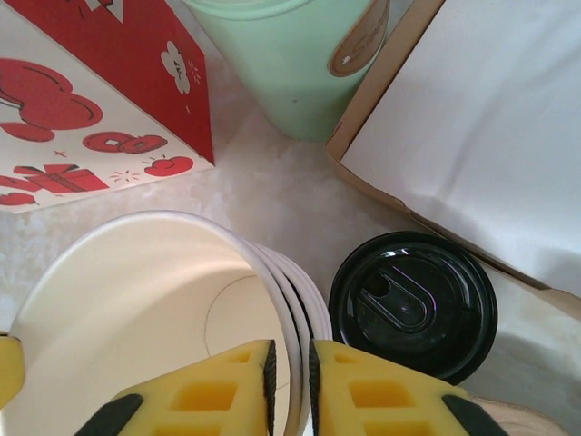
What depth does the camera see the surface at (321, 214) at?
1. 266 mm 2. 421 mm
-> 1
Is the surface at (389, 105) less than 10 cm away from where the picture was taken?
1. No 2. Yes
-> 1
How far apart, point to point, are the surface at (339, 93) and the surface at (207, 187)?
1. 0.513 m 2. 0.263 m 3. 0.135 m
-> 3
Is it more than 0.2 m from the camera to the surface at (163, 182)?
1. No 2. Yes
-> 2
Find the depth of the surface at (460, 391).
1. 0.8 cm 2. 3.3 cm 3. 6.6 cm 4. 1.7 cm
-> 3
